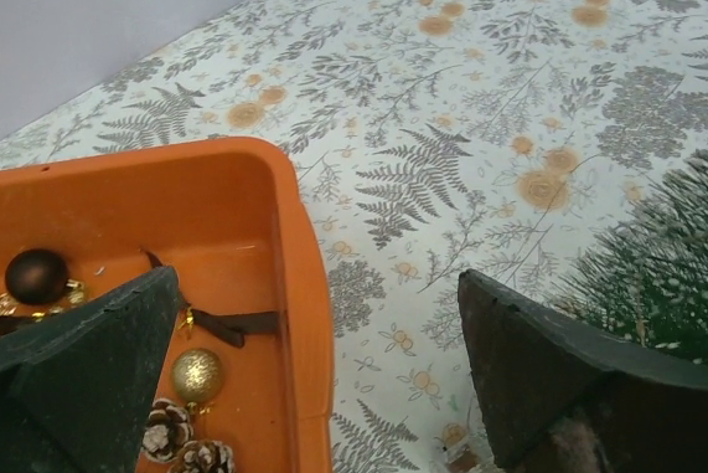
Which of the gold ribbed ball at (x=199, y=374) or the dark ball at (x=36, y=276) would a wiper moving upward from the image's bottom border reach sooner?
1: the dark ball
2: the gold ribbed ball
2
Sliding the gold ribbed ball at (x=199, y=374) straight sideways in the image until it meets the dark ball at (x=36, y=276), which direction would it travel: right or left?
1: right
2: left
2
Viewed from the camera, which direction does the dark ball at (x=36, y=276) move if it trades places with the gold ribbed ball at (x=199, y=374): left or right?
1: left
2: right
2
